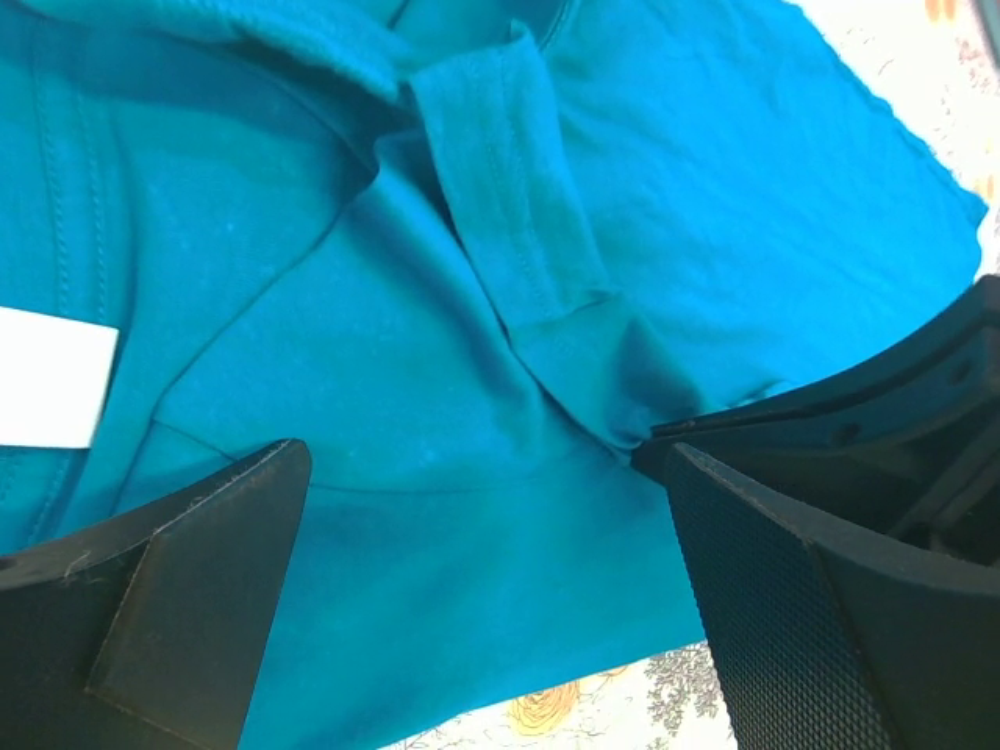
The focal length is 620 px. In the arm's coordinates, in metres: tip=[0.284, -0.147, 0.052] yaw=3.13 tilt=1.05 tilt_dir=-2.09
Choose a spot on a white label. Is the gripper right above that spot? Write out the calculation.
White label: pixel (57, 360)
Where the gripper would land: (418, 444)
Offset right in the picture ≈ -0.082 m
Offset up in the picture ≈ 0.022 m
Picture right, in the arm's axes = (cos(yaw), sin(yaw)) = (cos(3.13), sin(3.13)) = (-1.000, 0.012)
Picture up, in the arm's axes = (-sin(yaw), cos(yaw)) = (-0.012, -1.000)
Move = offset right × picture right + offset up × picture up = -0.082 × (-1.000, 0.012) + 0.022 × (-0.012, -1.000) = (0.082, -0.023) m
New position = tip + move = (0.284, -0.147) + (0.082, -0.023) = (0.366, -0.170) m
Distance to move = √(0.082² + (-0.023)²) = 0.085 m
Lined up (within 0.02 m)? 0.085 ≥ 0.02, so no
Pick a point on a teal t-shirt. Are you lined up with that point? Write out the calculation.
Teal t-shirt: pixel (457, 242)
Where the gripper would land: (418, 444)
Offset right in the picture ≈ 0.009 m
Offset up in the picture ≈ 0.056 m
Picture right, in the arm's axes = (cos(yaw), sin(yaw)) = (cos(3.13), sin(3.13)) = (-1.000, 0.012)
Picture up, in the arm's axes = (-sin(yaw), cos(yaw)) = (-0.012, -1.000)
Move = offset right × picture right + offset up × picture up = 0.009 × (-1.000, 0.012) + 0.056 × (-0.012, -1.000) = (-0.010, -0.056) m
New position = tip + move = (0.284, -0.147) + (-0.010, -0.056) = (0.274, -0.203) m
Distance to move = √((-0.010)² + (-0.056)²) = 0.057 m
Lined up (within 0.02 m)? 0.057 ≥ 0.02, so no
